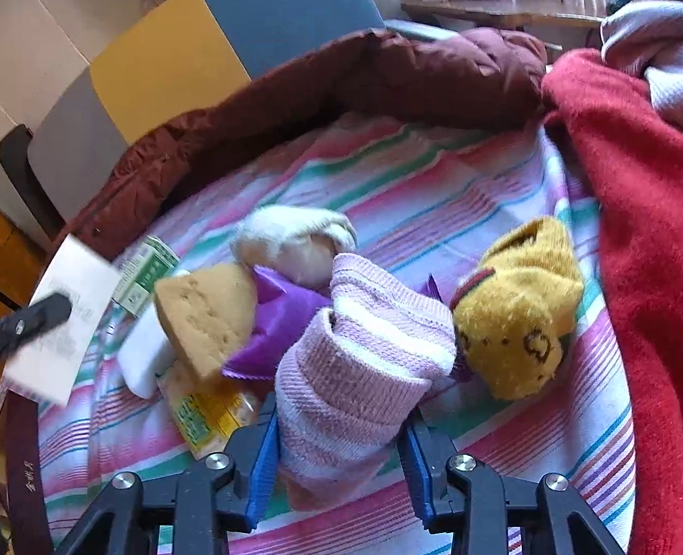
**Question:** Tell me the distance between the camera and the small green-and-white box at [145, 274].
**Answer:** 25 centimetres

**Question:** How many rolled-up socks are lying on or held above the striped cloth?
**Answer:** There are three rolled-up socks.

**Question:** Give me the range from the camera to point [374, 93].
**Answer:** 27 centimetres

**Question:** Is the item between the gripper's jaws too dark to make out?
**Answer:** No, it is lit well enough for its stripes to be seen clearly.

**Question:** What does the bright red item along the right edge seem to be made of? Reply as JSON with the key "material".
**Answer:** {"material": "fabric"}

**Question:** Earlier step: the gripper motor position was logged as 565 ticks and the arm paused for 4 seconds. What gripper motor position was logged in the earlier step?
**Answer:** The gripper motor position was logged as 565 ticks.

